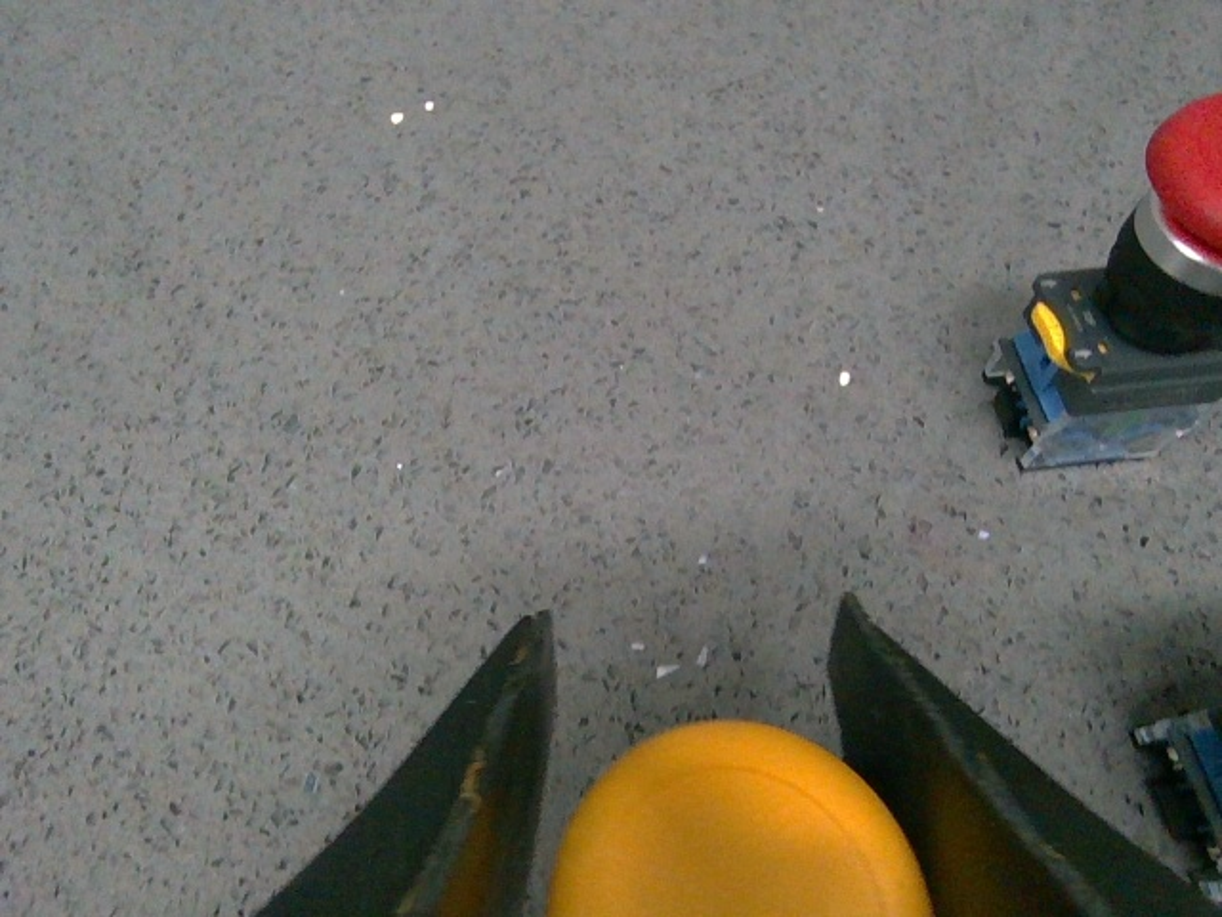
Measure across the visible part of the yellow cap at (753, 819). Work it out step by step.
Actual size ≈ 3.1 cm
Endpoints: (573, 819), (892, 819)
Size in pixels = 892 − 573 = 319 px
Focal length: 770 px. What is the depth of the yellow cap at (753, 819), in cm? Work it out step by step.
Distance = focal length × actual size / size in pixels = 770 × 3.1 / 319 = 7.5 cm
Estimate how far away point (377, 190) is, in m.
0.237
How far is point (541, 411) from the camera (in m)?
0.195
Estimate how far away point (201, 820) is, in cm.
15.1
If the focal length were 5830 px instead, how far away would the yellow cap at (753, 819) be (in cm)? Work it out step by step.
Distance = focal length × actual size / size in pixels = 5830 × 3.1 / 319 = 56.7 cm
